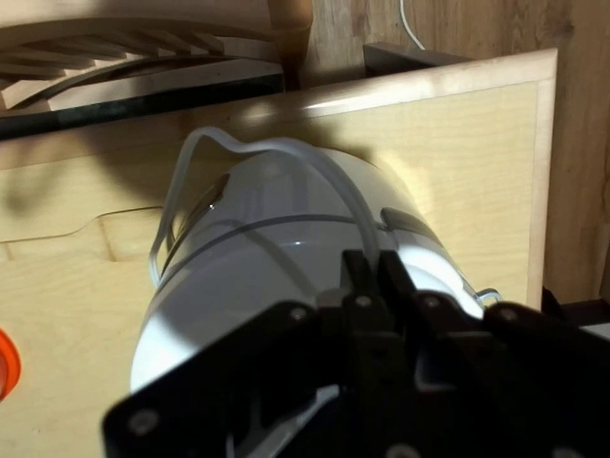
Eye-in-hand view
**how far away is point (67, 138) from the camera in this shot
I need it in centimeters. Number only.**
48.7

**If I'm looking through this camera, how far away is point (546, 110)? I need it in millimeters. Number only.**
505

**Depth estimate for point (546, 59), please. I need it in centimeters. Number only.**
48.7

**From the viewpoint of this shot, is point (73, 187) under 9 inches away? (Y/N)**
N.

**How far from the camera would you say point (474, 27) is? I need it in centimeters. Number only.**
122.7

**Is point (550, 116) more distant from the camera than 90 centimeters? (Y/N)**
N.

